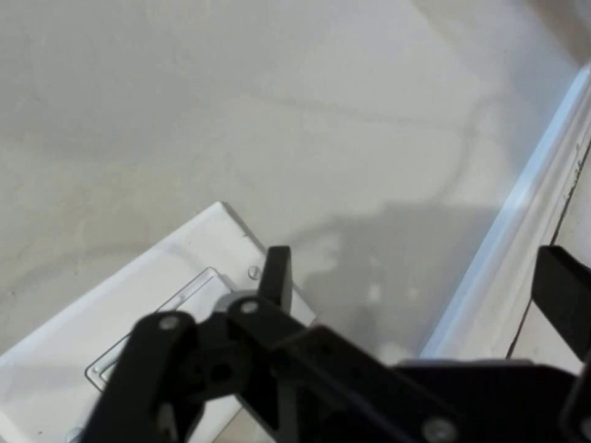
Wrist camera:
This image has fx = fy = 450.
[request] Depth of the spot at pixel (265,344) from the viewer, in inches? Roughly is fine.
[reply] roughly 4 inches
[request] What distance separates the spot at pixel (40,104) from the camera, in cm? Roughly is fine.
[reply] roughly 21 centimeters
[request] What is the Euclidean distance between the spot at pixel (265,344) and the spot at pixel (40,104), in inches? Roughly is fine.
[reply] roughly 7 inches
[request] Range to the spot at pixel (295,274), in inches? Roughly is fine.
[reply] roughly 10 inches
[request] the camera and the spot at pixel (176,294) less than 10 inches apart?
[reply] yes
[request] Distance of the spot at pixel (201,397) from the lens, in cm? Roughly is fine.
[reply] roughly 12 centimeters
